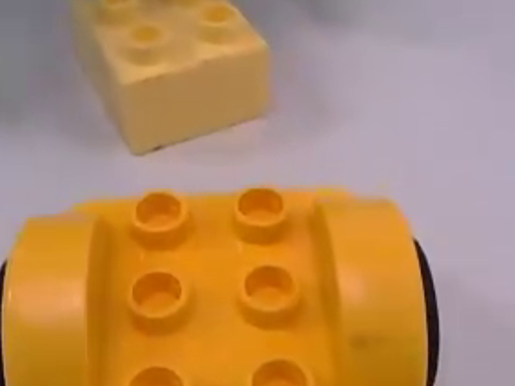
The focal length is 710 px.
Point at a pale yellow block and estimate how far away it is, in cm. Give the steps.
Position in the image: (176, 78)
Endpoints: (94, 82), (254, 28)
Span in the image = sqrt((254 - 94)^2 + (82 - 28)^2) = 169 px
Actual span: about 3.7 cm
Depth = focal length * actual span / span in the image = 710 * 3.7 / 169 = 15.5 cm
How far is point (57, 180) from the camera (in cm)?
15.1
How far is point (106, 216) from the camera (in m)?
0.11
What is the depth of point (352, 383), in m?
0.10
